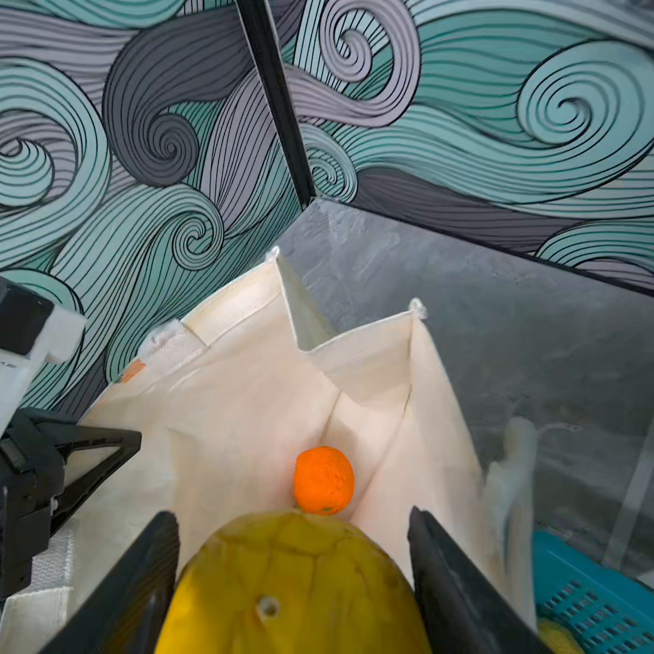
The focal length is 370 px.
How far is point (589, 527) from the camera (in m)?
0.35
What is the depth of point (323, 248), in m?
0.67
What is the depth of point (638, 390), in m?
0.40
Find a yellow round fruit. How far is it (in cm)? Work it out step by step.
Pixel: (288, 584)
Edges: (179, 582), (407, 582)
Size in pixels = 407 - 179 = 228 px
Real size ≈ 5.3 cm
Distance = focal length * real size / size in pixels = 370 * 5.3 / 228 = 8.6 cm
